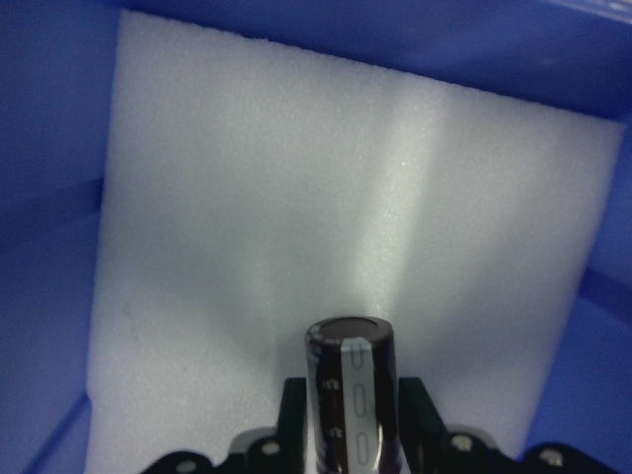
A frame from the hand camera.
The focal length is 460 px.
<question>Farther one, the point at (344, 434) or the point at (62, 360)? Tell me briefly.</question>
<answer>Looks like the point at (62, 360).</answer>
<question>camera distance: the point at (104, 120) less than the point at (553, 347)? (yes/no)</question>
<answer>yes</answer>
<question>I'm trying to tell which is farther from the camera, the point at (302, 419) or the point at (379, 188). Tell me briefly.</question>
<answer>the point at (379, 188)</answer>
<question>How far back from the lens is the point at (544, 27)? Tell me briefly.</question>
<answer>About 4.8 inches.</answer>
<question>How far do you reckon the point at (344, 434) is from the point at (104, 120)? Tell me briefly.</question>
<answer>About 5.2 inches apart.</answer>
